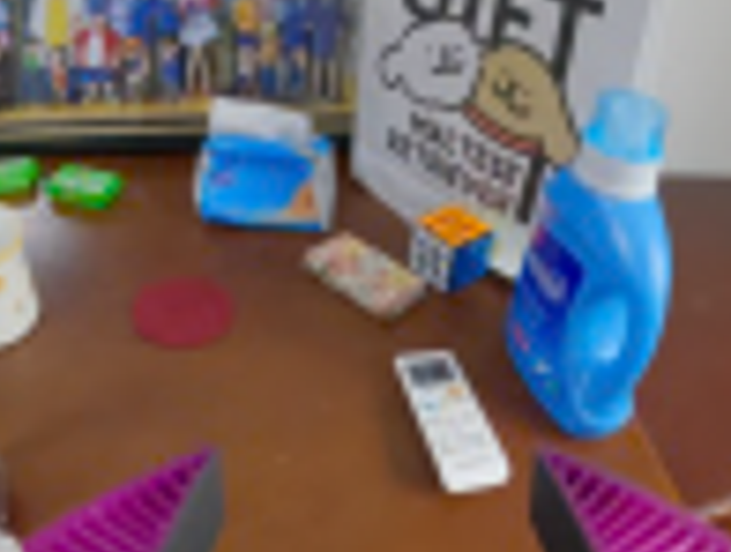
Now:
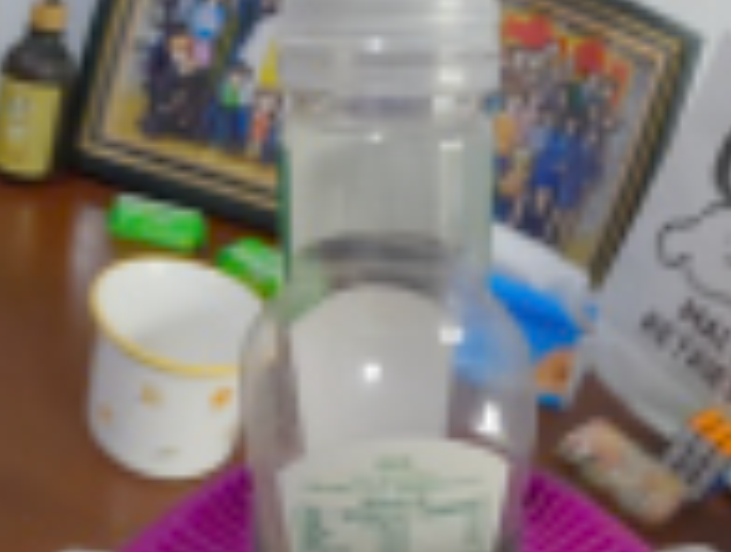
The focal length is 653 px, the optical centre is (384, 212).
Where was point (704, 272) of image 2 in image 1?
[419, 85]
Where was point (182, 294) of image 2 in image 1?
out of view
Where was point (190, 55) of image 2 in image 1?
out of view
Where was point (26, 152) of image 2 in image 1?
out of view
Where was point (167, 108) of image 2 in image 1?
out of view
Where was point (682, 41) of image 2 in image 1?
out of view
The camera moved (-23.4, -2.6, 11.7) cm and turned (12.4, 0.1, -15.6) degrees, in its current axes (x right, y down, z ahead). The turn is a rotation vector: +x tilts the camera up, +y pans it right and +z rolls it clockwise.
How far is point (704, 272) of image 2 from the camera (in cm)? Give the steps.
Match in image 1: (419, 85)
Lens distortion: too large to triangulate
Depth by eye ~ 52.0 cm
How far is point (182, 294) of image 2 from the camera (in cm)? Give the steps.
Match in image 1: out of view, so can't triangulate
Depth by eye ~ 35.7 cm
